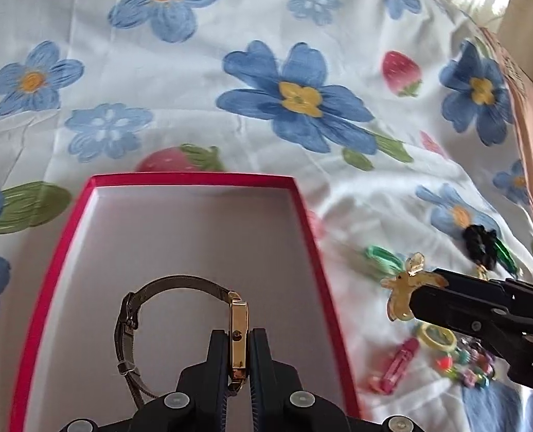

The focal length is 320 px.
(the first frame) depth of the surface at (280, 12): 0.48 meters
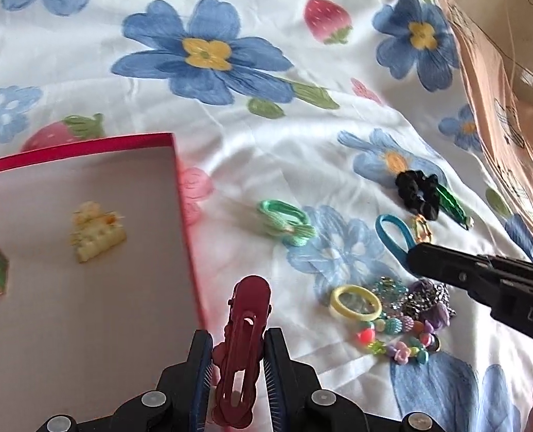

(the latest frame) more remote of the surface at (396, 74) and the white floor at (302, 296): the surface at (396, 74)
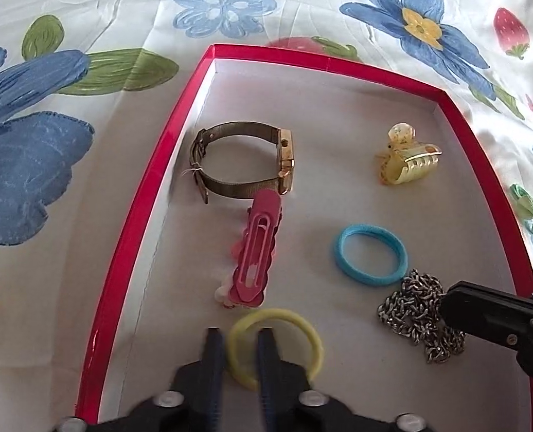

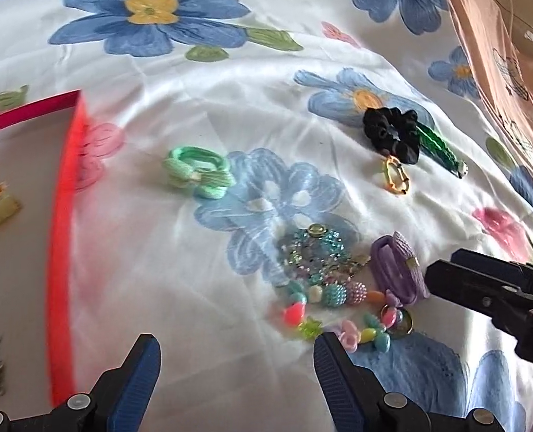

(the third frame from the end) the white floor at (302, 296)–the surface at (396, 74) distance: 0.62 meters
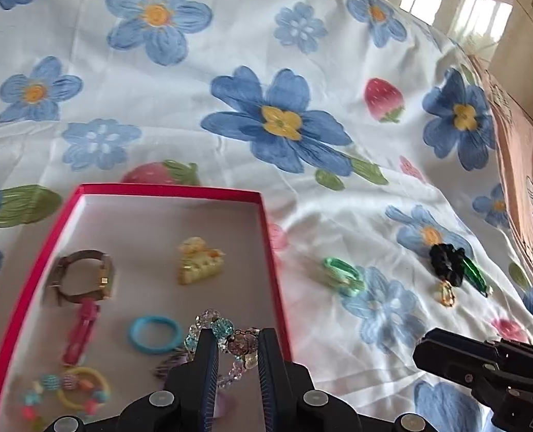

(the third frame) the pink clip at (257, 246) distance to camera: 0.14 meters
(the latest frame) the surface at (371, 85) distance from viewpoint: 0.65 meters
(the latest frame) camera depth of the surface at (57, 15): 0.34 meters
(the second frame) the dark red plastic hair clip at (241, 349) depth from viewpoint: 0.11 meters
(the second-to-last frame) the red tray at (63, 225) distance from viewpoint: 0.15 meters
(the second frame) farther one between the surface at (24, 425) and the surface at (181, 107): the surface at (181, 107)
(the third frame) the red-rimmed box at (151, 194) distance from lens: 0.14 meters
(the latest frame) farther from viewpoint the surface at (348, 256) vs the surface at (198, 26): the surface at (198, 26)
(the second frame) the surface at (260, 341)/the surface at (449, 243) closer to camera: the surface at (260, 341)
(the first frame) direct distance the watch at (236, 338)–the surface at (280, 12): 0.55 meters
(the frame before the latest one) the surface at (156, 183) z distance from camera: 0.20 meters
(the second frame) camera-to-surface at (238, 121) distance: 0.35 meters
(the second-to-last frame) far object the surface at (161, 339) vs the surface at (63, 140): the surface at (63, 140)
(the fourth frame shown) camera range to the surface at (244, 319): 0.16 meters
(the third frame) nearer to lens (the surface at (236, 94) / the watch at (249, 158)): the watch at (249, 158)
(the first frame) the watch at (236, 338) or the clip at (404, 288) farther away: the clip
